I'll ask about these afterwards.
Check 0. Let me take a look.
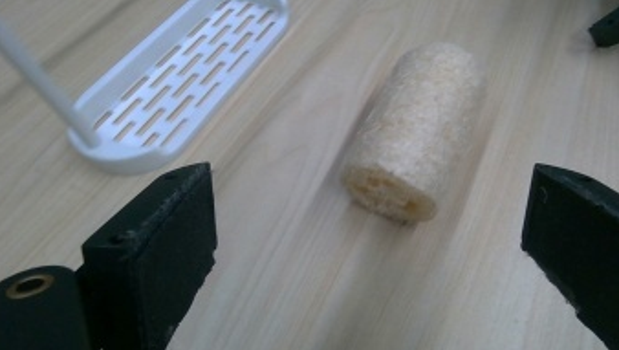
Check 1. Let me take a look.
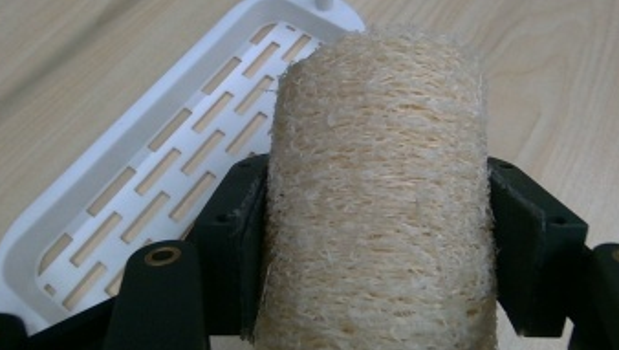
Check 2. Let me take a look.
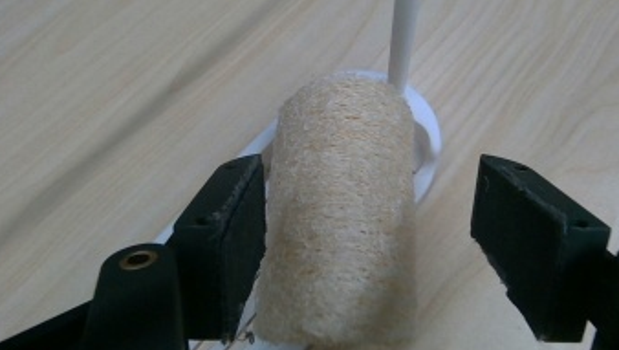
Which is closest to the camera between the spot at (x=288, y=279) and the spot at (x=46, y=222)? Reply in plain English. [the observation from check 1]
Out of the spot at (x=288, y=279) and the spot at (x=46, y=222), closest to the camera is the spot at (x=288, y=279).
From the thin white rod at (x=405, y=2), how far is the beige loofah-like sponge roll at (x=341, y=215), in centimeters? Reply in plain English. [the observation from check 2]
In the real scene, the thin white rod at (x=405, y=2) and the beige loofah-like sponge roll at (x=341, y=215) are separated by 6.7 centimeters, point to point.
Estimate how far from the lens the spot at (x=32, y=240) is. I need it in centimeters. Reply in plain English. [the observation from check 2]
The spot at (x=32, y=240) is at a depth of 17.3 centimeters.
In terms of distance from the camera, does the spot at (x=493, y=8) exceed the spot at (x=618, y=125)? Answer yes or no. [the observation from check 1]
Yes.
